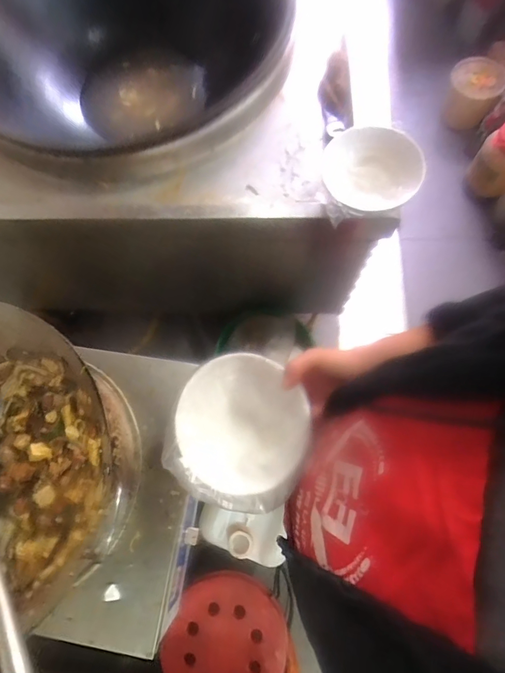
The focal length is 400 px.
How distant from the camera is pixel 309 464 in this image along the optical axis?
46.1cm

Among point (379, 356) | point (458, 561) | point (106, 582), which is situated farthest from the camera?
point (106, 582)

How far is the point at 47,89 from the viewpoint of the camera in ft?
3.456

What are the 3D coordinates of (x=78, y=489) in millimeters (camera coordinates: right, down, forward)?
(-241, 212, 547)

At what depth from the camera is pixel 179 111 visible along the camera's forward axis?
119.2 centimetres

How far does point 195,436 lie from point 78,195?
0.606m

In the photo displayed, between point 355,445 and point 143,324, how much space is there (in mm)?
1153

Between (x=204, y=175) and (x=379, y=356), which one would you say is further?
(x=204, y=175)

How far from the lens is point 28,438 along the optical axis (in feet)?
1.882

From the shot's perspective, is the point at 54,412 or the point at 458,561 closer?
the point at 458,561

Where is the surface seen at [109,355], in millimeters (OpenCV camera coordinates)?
(-284, 39, 786)

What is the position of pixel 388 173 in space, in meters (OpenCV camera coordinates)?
(0.243, -0.290, 0.705)

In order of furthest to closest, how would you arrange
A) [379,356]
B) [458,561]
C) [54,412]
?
1. [54,412]
2. [379,356]
3. [458,561]

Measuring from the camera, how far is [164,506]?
2.293 feet

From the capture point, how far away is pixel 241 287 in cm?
106.0

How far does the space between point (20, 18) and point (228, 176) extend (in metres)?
0.700

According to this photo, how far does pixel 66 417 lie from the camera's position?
1.912 feet

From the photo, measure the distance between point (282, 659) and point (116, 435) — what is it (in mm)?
749

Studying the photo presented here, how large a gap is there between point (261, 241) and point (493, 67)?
134.5 cm

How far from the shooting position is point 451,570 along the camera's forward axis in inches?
8.63

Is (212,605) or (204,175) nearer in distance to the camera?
(204,175)

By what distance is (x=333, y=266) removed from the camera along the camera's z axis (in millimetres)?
915

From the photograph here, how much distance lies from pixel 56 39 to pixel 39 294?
0.704 meters
